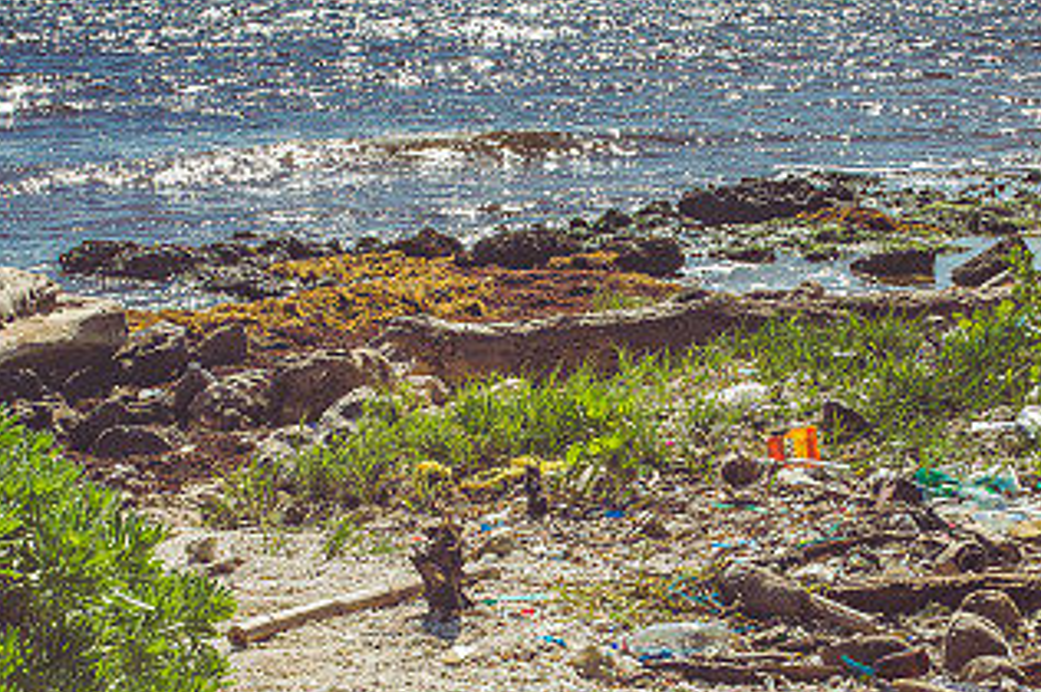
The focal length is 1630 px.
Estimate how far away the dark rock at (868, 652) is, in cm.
531.2
